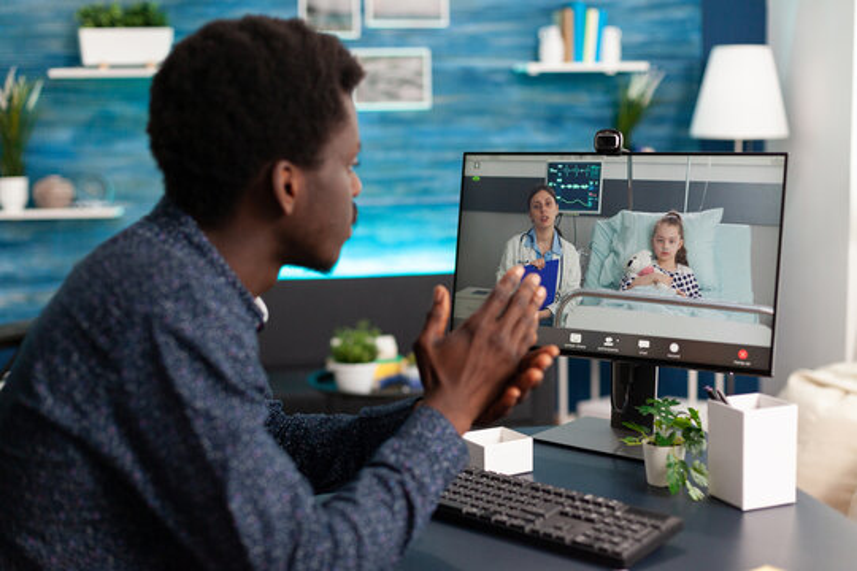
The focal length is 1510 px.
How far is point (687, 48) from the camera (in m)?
4.968
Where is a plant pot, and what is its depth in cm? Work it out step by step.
Pixel: (124, 45)
Endpoints: (81, 46), (172, 43)
Size in the image = √((172 - 81)² + (46 - 43)²) = 91 px
Real size ≈ 26.4 cm
Distance from the camera = focal length × real size / size in the image = 1510 × 26.4 / 91 = 438.1 cm
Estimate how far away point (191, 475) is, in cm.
169.0
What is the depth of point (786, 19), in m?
4.742
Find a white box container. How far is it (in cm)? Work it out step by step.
Pixel: (753, 451)
Endpoints: (749, 395), (756, 508)
Size in the image = √((756 - 749)² + (508 - 395)²) = 113 px
Real size ≈ 15.7 cm
Distance from the camera = focal length × real size / size in the image = 1510 × 15.7 / 113 = 209.8 cm
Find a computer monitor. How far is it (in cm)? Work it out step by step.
Pixel: (624, 232)
Endpoints: (459, 216), (776, 289)
Size in the image = √((776 - 459)² + (289 - 216)²) = 325 px
Real size ≈ 50.3 cm
Distance from the camera = focal length × real size / size in the image = 1510 × 50.3 / 325 = 233.7 cm
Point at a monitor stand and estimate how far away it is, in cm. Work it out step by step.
Pixel: (621, 411)
Endpoints: (570, 446), (656, 375)
Size in the image = √((656 - 570)² + (446 - 375)²) = 112 px
Real size ≈ 17.8 cm
Distance from the camera = focal length × real size / size in the image = 1510 × 17.8 / 112 = 240.0 cm
